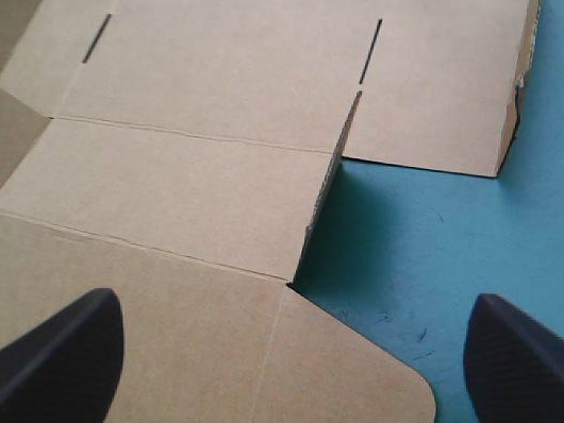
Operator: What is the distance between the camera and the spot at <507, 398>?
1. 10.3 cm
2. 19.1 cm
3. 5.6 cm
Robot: 1.
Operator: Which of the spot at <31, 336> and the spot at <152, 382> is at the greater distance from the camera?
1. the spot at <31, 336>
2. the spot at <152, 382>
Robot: 2.
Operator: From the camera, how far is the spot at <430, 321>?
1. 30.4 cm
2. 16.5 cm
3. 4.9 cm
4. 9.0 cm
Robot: 1.
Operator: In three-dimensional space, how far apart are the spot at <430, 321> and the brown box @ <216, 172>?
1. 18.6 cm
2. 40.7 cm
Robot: 1.
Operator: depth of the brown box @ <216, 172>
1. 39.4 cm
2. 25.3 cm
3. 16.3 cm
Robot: 1.
